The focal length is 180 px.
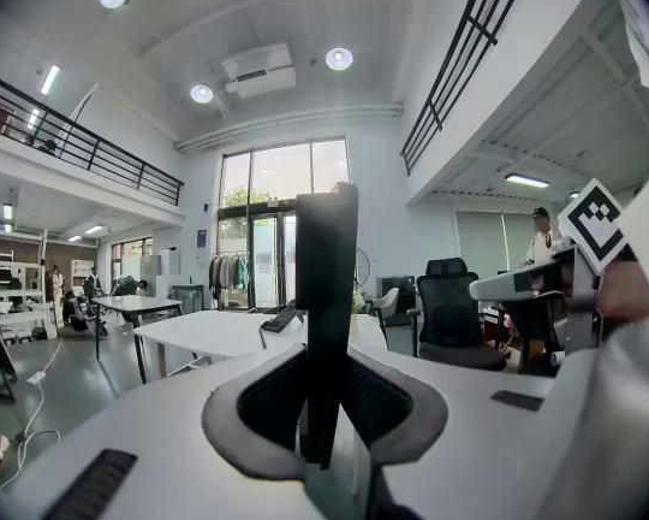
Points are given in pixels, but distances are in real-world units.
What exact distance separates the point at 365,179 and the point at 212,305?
461.9 cm

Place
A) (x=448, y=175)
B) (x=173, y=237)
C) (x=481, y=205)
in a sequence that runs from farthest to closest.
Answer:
(x=173, y=237) > (x=481, y=205) > (x=448, y=175)

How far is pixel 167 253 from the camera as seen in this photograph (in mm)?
3707

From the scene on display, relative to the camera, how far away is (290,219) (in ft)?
13.896

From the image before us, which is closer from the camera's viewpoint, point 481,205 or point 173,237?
point 481,205

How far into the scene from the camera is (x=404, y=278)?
9.631 ft

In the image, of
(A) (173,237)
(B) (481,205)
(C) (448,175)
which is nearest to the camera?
(C) (448,175)

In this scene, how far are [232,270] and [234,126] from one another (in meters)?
3.618

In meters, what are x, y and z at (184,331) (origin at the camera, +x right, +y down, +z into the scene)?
(-0.669, 0.350, 0.709)

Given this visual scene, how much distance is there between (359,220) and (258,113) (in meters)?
3.855

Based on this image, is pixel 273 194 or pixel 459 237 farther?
pixel 273 194

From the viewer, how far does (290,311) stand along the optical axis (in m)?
0.857

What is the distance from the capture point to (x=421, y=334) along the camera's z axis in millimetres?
1277

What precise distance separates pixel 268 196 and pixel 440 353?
14.696 ft

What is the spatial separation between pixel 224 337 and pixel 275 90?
545.9 centimetres

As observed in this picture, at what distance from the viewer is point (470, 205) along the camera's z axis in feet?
11.649

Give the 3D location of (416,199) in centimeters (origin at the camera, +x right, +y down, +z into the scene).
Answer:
(190.5, -124.6, 342.0)

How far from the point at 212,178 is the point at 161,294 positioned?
3242mm

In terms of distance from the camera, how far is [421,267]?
361.2 centimetres

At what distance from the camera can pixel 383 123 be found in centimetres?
389.7

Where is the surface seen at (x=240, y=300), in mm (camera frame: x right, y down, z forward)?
(-2057, 1007, 4189)

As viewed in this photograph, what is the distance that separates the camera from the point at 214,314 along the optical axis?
1077 mm

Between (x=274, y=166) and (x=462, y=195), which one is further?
(x=274, y=166)
